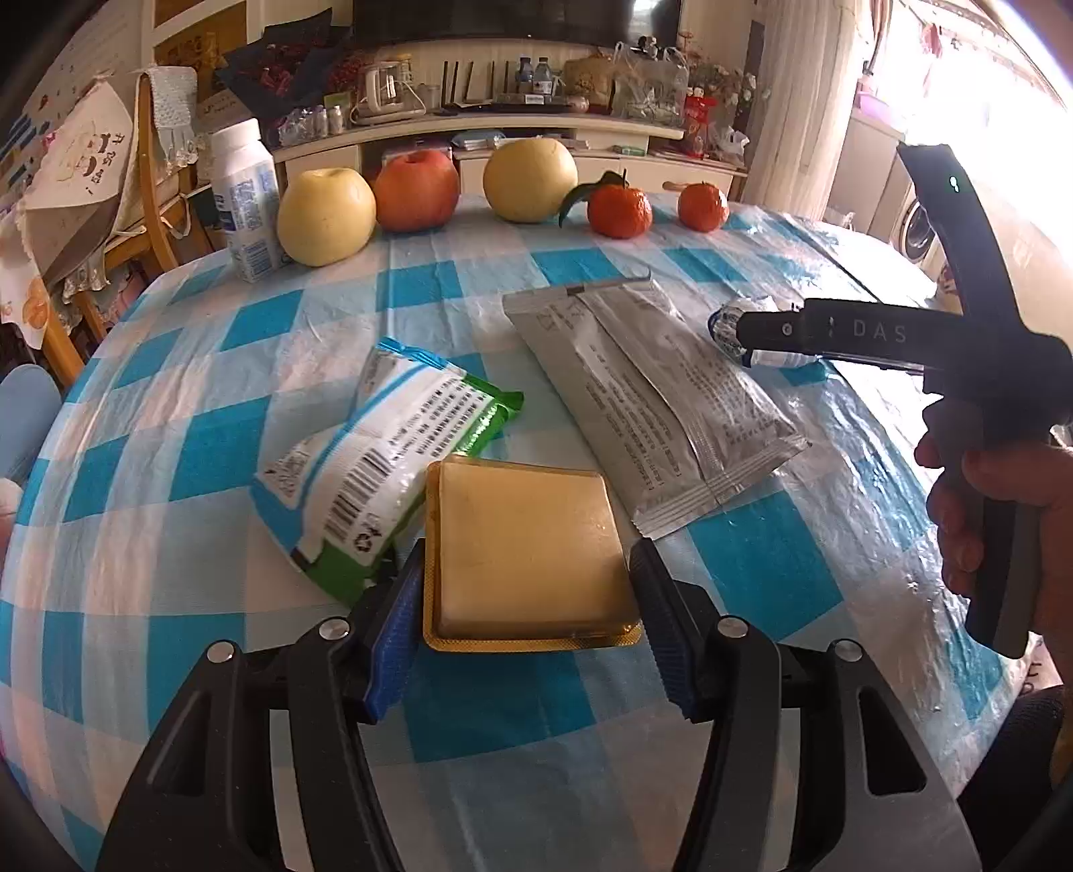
Query: To pick up the yellow packet, how wide is it across? Use inches.
Result: 2.2in.
Query: Does the white bottle at (243, 171) or the red apple sit farther from the camera?
Result: The red apple.
Query: the depth at the yellow packet? Use inches.
Result: 4.3in.
